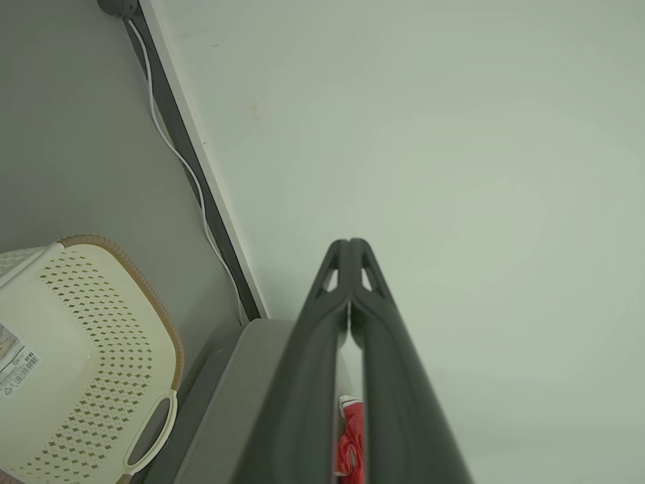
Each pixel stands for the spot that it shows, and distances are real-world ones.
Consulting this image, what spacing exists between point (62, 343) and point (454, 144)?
0.638 meters

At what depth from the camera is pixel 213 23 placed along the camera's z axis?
1.627 ft

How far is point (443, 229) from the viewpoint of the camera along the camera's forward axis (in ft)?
1.873

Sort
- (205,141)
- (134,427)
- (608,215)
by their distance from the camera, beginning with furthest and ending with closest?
(205,141), (608,215), (134,427)

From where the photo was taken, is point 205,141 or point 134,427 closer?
point 134,427

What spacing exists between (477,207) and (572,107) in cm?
19.2

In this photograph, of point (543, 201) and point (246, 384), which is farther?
point (246, 384)

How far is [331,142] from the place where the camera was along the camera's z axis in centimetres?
56.4

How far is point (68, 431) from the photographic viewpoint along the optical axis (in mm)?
410

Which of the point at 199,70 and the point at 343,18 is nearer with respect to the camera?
the point at 343,18

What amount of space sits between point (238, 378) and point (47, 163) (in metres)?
0.446

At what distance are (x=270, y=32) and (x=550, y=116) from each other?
43.4cm

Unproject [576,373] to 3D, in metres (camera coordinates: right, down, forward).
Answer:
(0.557, 0.289, 0.683)

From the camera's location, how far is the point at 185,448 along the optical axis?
521 mm

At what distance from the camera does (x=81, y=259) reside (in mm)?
371

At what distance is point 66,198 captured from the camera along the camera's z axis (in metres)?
0.458

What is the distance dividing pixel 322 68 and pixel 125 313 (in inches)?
17.96

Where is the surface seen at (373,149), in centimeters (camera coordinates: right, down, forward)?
(8.5, -15.5, 54.2)

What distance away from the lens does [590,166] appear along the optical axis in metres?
0.458

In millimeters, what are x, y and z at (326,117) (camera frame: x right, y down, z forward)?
(8, -211, 547)

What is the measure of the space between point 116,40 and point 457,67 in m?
0.536

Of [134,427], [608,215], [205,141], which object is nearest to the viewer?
[134,427]

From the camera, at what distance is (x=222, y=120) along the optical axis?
1.964 ft
